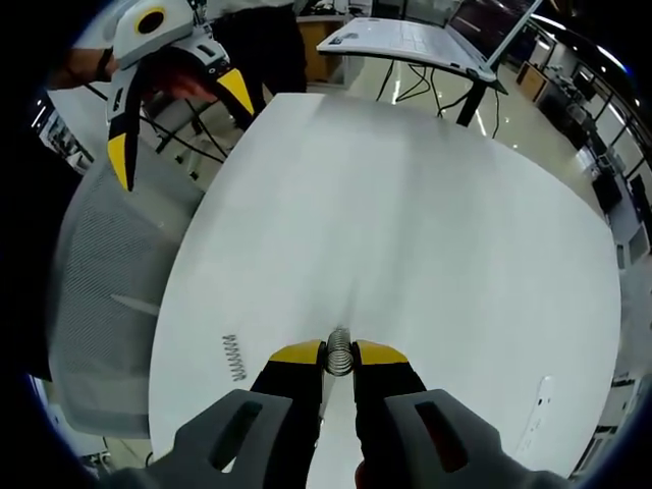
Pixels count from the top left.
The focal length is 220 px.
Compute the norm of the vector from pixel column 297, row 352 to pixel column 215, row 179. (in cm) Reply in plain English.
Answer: The actual distance between pixel column 297, row 352 and pixel column 215, row 179 is close to 29.2 centimeters.
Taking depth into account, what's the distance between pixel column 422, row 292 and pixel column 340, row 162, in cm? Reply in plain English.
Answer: As the crow flies, pixel column 422, row 292 to pixel column 340, row 162 is 20.0 centimeters.
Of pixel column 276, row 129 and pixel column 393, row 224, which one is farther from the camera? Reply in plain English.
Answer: Of the pair pixel column 393, row 224 and pixel column 276, row 129, the one farther out is pixel column 276, row 129.
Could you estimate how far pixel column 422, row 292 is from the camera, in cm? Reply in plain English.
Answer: The camera depth at pixel column 422, row 292 is 22.0 centimeters.
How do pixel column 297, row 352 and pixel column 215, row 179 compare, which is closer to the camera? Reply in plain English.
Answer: Weighing pixel column 297, row 352 against pixel column 215, row 179 for camera distance, the nearer is pixel column 297, row 352.
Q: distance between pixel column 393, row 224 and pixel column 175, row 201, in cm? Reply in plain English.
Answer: distance from pixel column 393, row 224 to pixel column 175, row 201 is roughly 29.7 centimeters
